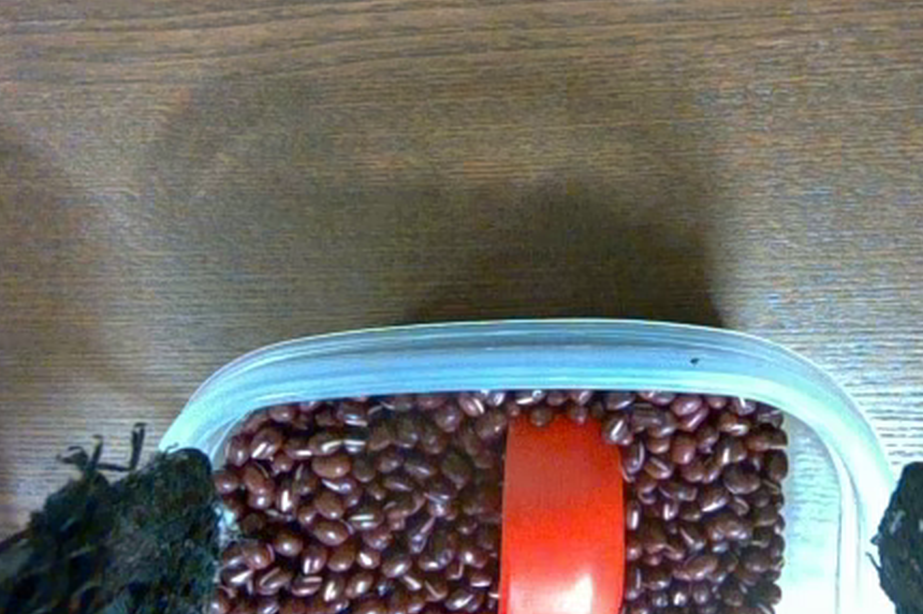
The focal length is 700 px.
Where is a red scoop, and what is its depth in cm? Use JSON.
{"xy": [565, 494], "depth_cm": 16.1}
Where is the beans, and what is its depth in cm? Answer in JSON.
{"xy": [355, 494], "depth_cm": 16.3}
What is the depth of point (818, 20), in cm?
19.3
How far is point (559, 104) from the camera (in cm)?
20.1
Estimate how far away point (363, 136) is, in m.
0.206
